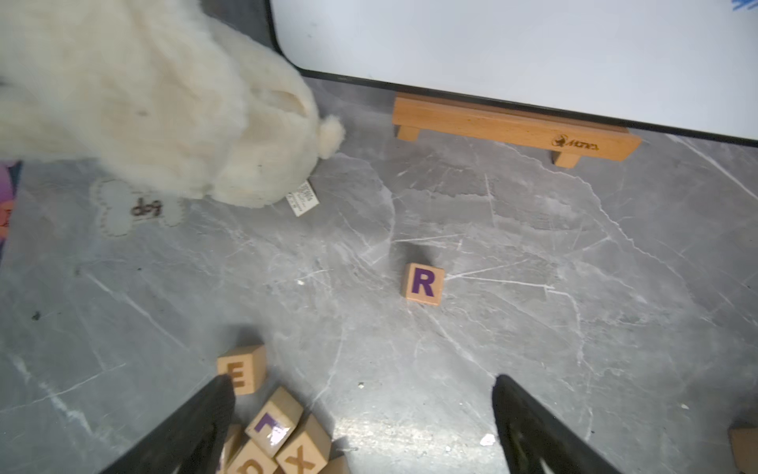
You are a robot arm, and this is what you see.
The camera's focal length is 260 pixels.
**Question:** how far in front of the tool tip is the wooden stand located at (575, 139), along the approach
[cm]
**Answer:** 15.6 centimeters.

**Question:** On which side, left or right, of the fingers is the wooden stand located at (575, 139)?
**Answer:** Right.

**Question:** How much up or down, in end-effector terms, separates the jaws' aim from the wooden stand located at (575, 139) (cm)?
**Answer:** 6.0 centimeters up.

